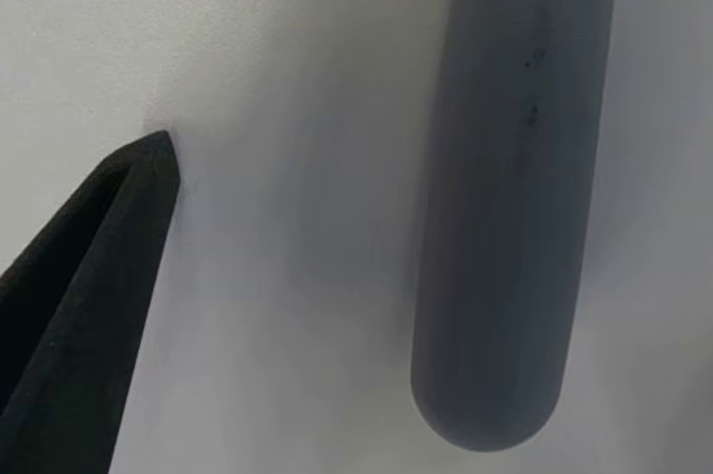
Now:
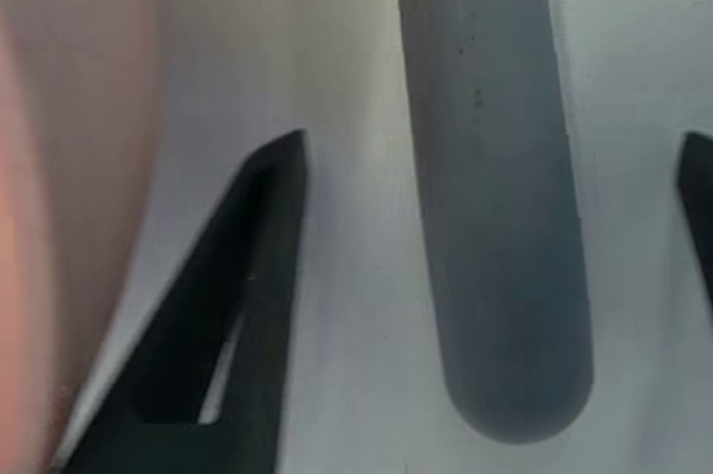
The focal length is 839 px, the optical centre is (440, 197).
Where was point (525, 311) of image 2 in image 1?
moved
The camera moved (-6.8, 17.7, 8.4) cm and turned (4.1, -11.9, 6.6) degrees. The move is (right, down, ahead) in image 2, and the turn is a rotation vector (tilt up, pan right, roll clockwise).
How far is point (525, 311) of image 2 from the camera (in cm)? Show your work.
In image 1: it moved, so can't triangulate
Depth ≈ 12.8 cm
